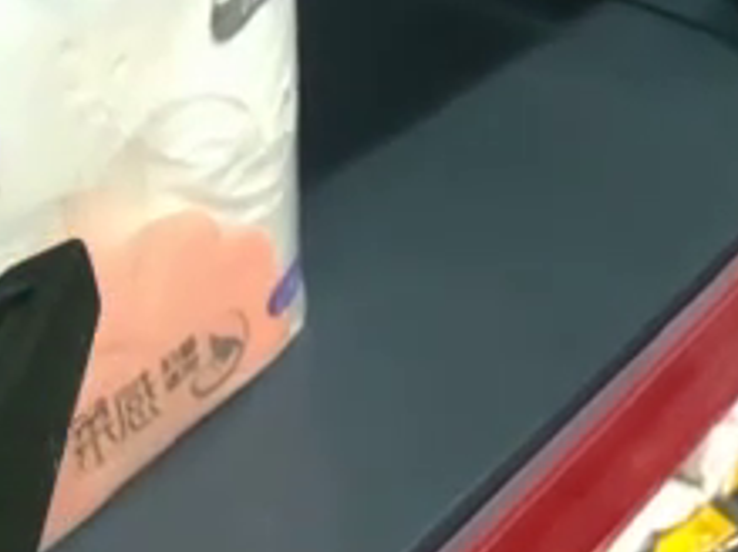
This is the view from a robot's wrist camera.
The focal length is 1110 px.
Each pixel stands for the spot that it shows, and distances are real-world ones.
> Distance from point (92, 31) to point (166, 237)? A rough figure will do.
6 cm
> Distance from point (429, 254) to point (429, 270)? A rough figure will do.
1 cm
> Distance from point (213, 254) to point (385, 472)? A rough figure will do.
9 cm
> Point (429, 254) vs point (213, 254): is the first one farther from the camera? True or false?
True
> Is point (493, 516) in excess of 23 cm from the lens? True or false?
True
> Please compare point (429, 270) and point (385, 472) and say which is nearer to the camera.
Point (385, 472)
